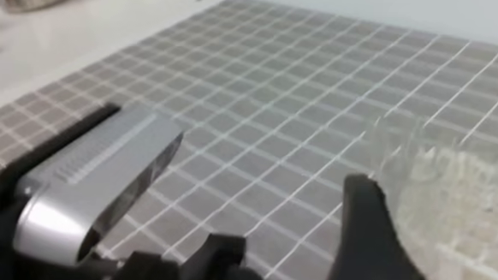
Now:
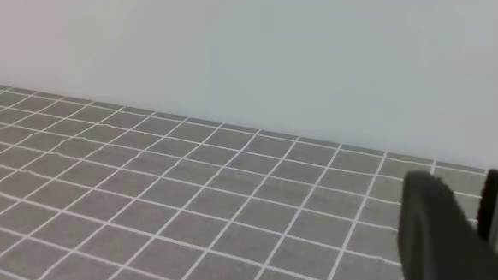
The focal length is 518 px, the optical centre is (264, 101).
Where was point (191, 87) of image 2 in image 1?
[416, 5]
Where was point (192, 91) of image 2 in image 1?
[417, 8]
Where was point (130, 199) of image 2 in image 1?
[374, 85]
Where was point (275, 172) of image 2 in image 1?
[482, 73]
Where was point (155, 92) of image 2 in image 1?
[386, 8]
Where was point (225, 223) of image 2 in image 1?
[442, 104]
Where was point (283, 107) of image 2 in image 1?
[494, 22]
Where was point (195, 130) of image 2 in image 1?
[418, 39]
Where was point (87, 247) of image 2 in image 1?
[350, 111]
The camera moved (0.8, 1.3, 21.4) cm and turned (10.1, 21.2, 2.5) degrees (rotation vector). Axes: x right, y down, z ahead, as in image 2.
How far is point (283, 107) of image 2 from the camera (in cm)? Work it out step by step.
In image 1: (494, 22)
Lens distortion: small
With the camera's turn undone = (494, 22) rotated by (-10.1, -21.2, -2.5) degrees = (286, 113)
Parallax in y = 113 - 107 = 6 px, too small to triangulate
Depth ~ 56.3 cm
